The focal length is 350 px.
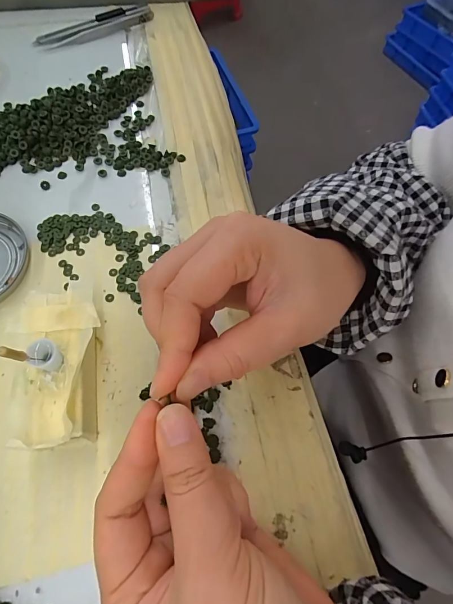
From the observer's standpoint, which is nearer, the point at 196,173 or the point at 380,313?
the point at 380,313

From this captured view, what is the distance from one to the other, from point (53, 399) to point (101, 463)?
4.7 centimetres

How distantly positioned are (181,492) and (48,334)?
0.109m

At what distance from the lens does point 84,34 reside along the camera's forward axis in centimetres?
33.7

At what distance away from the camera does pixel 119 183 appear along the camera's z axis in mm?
271

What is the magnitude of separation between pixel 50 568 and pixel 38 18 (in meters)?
0.491

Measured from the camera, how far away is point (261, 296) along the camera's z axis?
164mm

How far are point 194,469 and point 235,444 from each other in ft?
0.236

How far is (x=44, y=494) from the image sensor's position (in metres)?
0.186

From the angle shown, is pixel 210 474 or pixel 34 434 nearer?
pixel 210 474

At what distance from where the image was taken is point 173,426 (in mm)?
143

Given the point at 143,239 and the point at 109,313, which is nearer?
the point at 109,313

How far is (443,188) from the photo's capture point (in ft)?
0.901

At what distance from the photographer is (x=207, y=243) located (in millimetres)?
155

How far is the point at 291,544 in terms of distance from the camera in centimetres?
18.9

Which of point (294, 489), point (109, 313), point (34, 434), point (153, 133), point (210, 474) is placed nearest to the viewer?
point (210, 474)

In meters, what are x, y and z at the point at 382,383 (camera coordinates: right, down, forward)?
(0.115, 0.059, 0.282)

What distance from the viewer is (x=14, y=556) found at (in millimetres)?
174

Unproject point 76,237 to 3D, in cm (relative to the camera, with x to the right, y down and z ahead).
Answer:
(-11.1, -4.8, 24.5)

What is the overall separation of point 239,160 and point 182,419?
229 millimetres

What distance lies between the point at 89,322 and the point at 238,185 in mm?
162

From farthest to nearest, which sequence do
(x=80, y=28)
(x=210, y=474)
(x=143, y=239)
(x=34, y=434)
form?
(x=80, y=28), (x=143, y=239), (x=34, y=434), (x=210, y=474)

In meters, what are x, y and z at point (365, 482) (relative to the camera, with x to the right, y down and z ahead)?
(0.121, 0.159, 0.341)
